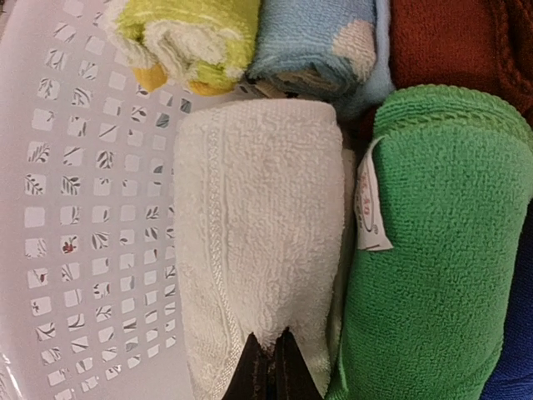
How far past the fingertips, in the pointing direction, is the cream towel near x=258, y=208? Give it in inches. Around 0.5 in forward.
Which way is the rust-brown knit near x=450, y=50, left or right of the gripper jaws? Hmm, right.
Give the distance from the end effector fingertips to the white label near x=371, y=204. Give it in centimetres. Estimated at 6.0 cm.
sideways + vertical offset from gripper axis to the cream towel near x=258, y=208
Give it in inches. The alignment correction needed for the cream towel near x=258, y=208 in the tool frame is 0.2 in left and 1.9 in up.
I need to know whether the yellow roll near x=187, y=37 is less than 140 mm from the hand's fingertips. yes
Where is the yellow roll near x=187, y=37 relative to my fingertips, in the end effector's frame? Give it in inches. You'd move 1.1 in left, 4.0 in up and 1.3 in forward.
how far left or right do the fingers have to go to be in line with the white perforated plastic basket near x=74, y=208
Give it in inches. Maybe 2.7 in left.
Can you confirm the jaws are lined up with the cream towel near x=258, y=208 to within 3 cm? no
